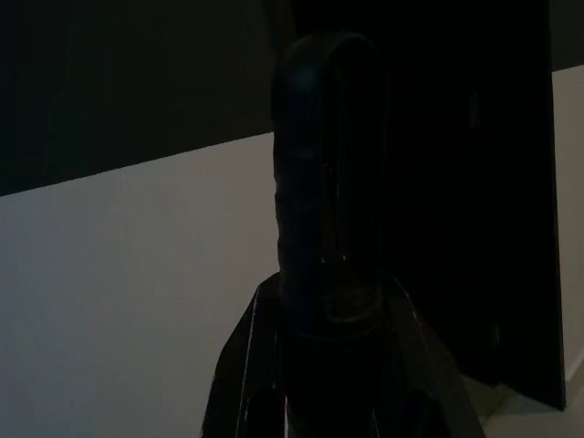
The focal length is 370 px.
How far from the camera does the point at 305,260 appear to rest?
0.07m

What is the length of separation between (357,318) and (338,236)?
1.6 cm

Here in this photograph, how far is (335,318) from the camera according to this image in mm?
69

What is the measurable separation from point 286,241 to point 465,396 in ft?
0.13

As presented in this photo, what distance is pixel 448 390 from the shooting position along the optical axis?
63 millimetres

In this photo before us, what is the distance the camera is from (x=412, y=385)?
0.06 m

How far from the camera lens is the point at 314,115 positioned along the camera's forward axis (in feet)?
0.20

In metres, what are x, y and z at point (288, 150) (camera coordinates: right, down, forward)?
(0.000, -0.011, 0.063)

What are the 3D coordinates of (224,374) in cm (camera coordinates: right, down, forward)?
(-1.2, 2.9, 6.7)

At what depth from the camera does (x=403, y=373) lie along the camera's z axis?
6.6 centimetres

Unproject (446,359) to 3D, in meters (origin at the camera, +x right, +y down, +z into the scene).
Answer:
(0.029, 0.027, 0.069)

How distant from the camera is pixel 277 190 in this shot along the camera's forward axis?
0.07 metres

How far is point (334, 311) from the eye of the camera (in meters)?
0.07

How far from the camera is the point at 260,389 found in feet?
0.20
